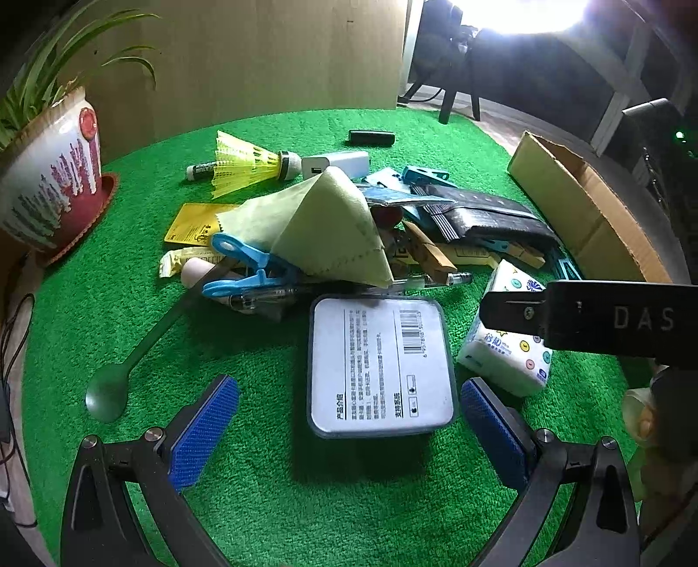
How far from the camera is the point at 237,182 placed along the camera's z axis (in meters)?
0.188

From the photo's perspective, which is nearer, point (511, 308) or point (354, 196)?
point (511, 308)

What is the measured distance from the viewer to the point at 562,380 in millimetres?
140

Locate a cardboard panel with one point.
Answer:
(271, 57)

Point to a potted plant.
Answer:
[48, 183]

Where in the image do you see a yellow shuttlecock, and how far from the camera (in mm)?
(244, 164), 179 mm

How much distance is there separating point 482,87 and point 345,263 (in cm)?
63.9

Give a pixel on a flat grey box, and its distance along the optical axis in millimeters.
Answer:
(380, 367), 121 millimeters

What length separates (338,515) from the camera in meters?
0.098

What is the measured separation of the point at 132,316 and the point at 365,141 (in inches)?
11.04

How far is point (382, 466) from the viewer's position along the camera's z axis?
11.3 cm

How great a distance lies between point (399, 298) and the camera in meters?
0.142

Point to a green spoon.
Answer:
[109,393]

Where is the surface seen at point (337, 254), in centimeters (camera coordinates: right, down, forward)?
(-0.7, -2.2, 13.9)

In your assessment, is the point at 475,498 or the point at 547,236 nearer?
the point at 475,498

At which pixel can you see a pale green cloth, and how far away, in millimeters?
(323, 223), 135 millimeters

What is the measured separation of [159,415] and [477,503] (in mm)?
183

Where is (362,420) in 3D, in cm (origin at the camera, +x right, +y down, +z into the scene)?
(0.5, 5.4, 10.8)

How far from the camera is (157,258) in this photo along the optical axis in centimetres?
16.5

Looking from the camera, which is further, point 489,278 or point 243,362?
point 489,278

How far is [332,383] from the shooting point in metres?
0.115

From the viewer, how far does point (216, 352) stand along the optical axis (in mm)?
136

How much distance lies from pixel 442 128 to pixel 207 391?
0.426 m
